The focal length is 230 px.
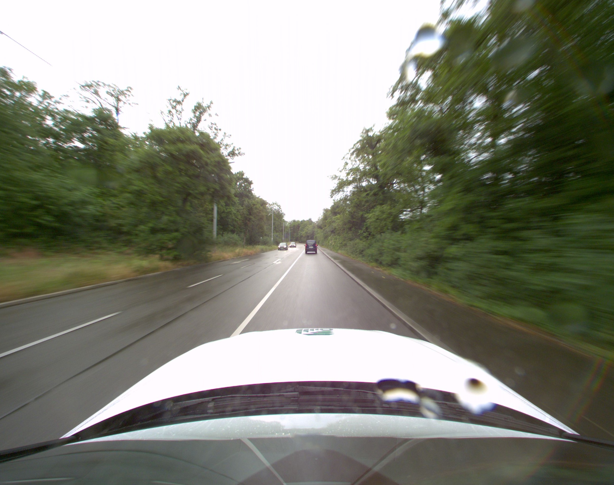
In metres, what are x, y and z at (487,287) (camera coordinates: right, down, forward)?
(3.83, 0.99, 5.00)

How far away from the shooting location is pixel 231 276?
1044cm

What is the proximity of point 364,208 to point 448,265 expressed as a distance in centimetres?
1423

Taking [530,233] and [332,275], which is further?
[332,275]

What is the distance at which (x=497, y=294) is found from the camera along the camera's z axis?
196 inches

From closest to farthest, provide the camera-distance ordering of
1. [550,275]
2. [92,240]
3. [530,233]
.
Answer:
[550,275] < [530,233] < [92,240]

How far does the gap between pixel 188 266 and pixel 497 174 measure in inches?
598

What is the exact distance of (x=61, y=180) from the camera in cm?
1581

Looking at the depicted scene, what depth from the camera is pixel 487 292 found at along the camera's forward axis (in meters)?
5.24

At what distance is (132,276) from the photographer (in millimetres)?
9595

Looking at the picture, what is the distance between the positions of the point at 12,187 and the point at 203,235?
33.5 feet

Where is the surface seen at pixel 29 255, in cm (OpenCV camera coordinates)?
(-1444, 71, 1174)

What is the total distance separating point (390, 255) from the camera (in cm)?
1142

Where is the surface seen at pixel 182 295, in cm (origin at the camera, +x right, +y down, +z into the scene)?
(-375, 157, 668)

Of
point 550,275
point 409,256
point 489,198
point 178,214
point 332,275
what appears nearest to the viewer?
point 550,275

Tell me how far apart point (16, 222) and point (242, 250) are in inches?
742

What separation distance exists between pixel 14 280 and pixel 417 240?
12839 millimetres

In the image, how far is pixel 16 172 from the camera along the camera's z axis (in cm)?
1219

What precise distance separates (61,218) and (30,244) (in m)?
2.29

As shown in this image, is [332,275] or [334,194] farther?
[334,194]

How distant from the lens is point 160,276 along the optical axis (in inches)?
425

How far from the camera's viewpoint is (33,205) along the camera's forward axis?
39.3 feet

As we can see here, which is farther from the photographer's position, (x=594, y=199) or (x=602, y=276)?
(x=594, y=199)
